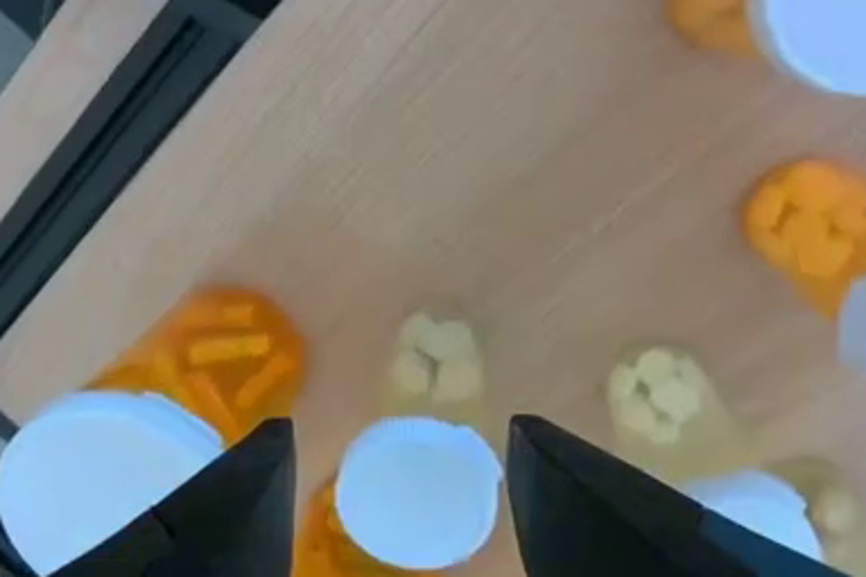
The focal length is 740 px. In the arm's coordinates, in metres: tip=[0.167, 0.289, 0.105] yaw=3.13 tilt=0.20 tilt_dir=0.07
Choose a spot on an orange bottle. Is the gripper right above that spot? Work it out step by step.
Orange bottle: at (830, 222)
Where the gripper would land: (434, 301)
Error right in the image ≈ 0.077 m
Error up in the image ≈ 0.024 m
Image right, in the arm's axes = (cos(yaw), sin(yaw)) = (cos(3.13), sin(3.13)) = (-1.000, 0.012)
Image up, in the arm's axes = (-sin(yaw), cos(yaw)) = (-0.012, -1.000)
Move = error right × image right + error up × image up = 0.077 × (-1.000, 0.012) + 0.024 × (-0.012, -1.000) = (-0.077, -0.023) m
Target = tip + move = (0.167, 0.289) + (-0.077, -0.023) = (0.090, 0.266) m
Distance to move = √((-0.077)² + (-0.023)²) = 0.080 m
Lined up (within 0.02 m)? 0.080 ≥ 0.02, so no
